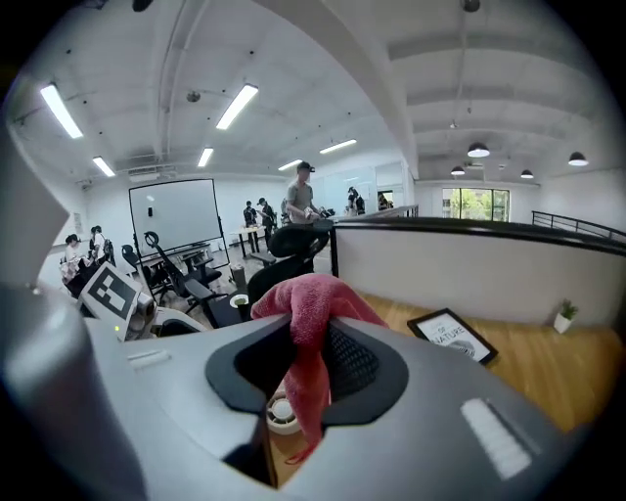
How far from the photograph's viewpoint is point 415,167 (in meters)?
3.658

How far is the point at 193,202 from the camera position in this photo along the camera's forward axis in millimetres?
1706

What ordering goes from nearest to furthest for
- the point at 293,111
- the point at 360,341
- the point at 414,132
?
the point at 360,341 → the point at 293,111 → the point at 414,132

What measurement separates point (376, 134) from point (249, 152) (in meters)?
4.345

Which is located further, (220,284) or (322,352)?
(220,284)

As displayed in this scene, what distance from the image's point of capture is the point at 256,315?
0.121 m

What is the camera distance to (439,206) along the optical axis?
14.955 ft

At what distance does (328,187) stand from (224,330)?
570.0cm

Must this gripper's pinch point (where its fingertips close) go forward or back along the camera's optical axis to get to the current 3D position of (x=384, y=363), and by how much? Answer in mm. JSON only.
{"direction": "back", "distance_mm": 61}

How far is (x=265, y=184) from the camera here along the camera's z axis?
5.478 metres

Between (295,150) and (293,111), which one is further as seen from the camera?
(295,150)

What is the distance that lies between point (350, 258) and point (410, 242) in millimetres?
219

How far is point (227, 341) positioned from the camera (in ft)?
0.181

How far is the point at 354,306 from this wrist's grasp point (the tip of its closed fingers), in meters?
0.041

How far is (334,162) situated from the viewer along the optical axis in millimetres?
4914

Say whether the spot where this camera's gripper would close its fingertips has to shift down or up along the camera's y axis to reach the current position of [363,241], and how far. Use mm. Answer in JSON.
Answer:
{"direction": "up", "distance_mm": 65}

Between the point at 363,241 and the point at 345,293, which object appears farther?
the point at 363,241

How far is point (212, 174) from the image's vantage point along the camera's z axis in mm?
4130

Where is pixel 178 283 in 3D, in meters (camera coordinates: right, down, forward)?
(-1.564, 0.454, 1.350)

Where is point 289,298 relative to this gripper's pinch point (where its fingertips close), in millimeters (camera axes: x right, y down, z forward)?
(-11, -11, 2)

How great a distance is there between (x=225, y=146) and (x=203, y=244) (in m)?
3.857

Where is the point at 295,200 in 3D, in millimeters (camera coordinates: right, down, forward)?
(-202, -558, 1798)

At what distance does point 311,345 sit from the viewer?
8.5 cm

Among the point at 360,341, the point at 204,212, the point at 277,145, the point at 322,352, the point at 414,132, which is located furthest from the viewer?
the point at 277,145

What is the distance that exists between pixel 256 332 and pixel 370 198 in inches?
200.15

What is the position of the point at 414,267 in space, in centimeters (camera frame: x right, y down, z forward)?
(30.8, 7.0, 39.1)

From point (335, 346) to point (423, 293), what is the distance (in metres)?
0.453
